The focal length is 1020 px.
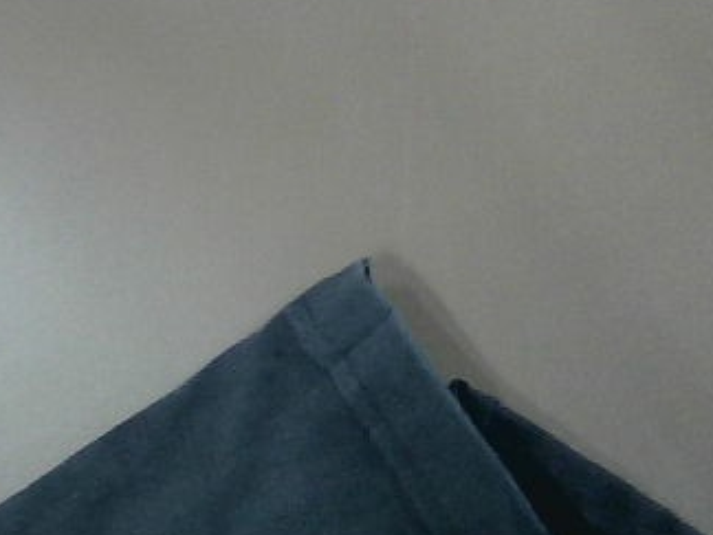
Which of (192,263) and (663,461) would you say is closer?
(663,461)

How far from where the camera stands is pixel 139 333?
26.1 cm

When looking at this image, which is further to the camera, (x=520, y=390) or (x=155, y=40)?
(x=155, y=40)

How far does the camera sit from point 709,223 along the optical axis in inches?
10.39

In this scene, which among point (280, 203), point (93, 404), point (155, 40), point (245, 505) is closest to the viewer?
point (245, 505)

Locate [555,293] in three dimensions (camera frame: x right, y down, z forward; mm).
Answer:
(49, 7, 258)

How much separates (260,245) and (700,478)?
120 millimetres

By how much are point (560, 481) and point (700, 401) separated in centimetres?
4.5

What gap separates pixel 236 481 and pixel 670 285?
11.5 centimetres

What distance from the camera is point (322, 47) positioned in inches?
11.69

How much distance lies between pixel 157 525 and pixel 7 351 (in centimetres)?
6.9

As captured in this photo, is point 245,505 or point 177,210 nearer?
point 245,505

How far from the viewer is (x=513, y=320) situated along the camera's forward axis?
256 mm

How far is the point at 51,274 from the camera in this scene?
0.271 metres

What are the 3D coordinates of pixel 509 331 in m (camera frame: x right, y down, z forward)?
(0.037, 0.016, 0.254)

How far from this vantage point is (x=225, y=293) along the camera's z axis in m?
0.264

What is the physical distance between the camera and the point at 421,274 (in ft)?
0.863

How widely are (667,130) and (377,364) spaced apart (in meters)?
0.102

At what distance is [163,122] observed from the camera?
0.951 feet

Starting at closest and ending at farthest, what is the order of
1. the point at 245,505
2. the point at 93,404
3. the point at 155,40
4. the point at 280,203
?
1. the point at 245,505
2. the point at 93,404
3. the point at 280,203
4. the point at 155,40

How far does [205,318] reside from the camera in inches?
10.30

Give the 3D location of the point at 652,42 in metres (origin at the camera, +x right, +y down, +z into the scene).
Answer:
(0.079, -0.060, 0.288)

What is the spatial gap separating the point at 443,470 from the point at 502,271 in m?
0.061
